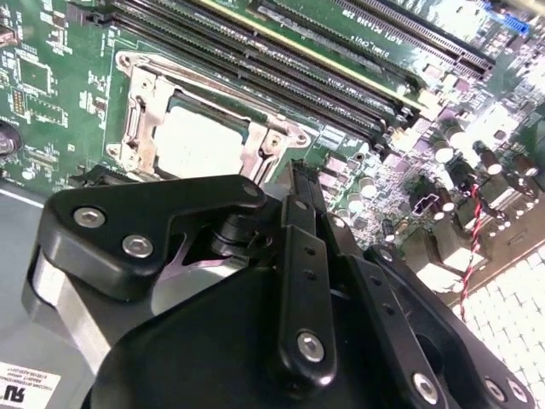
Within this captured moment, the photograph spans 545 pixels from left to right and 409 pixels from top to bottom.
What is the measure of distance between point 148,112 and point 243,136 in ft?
0.162

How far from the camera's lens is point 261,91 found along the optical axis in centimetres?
16.0

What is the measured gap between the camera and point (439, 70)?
0.145 metres

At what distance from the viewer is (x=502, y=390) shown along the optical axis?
81 millimetres

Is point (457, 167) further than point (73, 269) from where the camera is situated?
Yes

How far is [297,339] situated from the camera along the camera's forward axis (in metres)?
0.064

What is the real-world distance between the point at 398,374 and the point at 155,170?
166mm

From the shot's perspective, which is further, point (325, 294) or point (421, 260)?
point (421, 260)

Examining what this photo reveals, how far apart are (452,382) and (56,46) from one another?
207 millimetres

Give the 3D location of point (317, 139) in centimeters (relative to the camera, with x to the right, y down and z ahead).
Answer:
(2.4, -3.2, 17.4)

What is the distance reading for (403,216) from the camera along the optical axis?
20.0 centimetres

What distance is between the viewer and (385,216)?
0.660 feet

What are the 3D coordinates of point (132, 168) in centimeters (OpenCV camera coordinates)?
(-8.1, -2.0, 19.6)

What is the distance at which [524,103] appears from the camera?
0.150m

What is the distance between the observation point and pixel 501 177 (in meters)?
0.166

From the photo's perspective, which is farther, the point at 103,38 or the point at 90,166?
the point at 90,166

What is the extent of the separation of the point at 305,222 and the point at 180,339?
0.203ft

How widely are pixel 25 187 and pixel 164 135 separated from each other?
0.404 feet

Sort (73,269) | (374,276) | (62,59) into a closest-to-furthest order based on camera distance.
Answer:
(73,269) → (374,276) → (62,59)

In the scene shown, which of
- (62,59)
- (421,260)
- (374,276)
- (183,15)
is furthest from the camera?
(421,260)

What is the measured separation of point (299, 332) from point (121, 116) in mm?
160

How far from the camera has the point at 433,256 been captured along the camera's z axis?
0.609ft

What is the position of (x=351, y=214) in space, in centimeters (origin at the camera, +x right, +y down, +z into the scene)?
(4.8, 0.7, 20.2)
